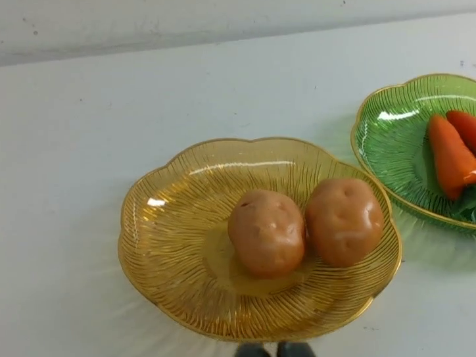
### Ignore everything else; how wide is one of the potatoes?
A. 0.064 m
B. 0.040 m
A

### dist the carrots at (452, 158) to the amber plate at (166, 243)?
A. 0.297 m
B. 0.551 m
A

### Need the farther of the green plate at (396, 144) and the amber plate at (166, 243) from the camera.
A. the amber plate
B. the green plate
B

